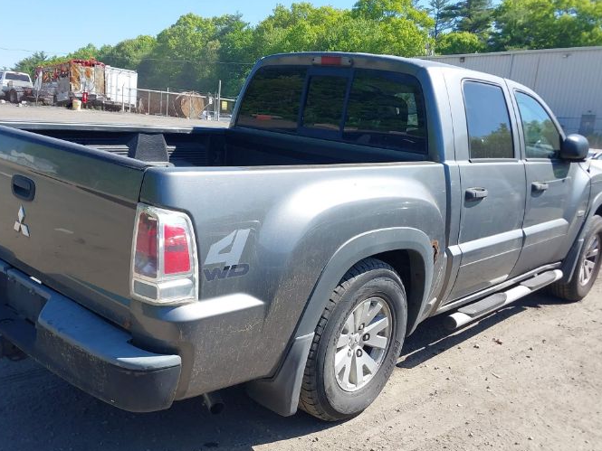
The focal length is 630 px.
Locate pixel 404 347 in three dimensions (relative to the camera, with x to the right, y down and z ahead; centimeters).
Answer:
(77, 92, 475)

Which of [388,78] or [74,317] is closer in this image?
[74,317]

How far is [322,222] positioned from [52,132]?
2098mm

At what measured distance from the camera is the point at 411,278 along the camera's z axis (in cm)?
388

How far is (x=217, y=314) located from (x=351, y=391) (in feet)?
4.18

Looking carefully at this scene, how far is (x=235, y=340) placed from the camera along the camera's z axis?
2720 millimetres

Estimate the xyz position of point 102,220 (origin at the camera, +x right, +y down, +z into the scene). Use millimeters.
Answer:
(-851, -20, 2670)

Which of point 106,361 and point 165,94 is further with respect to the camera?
point 165,94

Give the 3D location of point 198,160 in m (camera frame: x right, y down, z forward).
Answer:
(-0.81, -0.51, 4.96)

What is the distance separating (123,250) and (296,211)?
0.80 metres

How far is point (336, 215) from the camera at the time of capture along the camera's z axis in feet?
10.1

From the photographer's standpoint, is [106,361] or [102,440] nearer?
[106,361]

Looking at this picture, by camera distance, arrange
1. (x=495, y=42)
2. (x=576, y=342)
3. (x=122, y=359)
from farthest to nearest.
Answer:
(x=495, y=42)
(x=576, y=342)
(x=122, y=359)

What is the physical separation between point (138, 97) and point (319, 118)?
154 ft

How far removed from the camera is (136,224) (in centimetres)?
250

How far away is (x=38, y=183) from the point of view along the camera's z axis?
295 cm

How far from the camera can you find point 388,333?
148 inches

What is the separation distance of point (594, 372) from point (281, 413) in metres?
2.62

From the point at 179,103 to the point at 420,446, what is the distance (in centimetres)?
4431

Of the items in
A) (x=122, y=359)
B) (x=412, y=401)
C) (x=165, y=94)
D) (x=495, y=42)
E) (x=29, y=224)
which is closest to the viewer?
(x=122, y=359)

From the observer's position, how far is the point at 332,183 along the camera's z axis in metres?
3.13

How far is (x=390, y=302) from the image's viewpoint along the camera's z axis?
12.0 ft

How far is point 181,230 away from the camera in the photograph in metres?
2.48
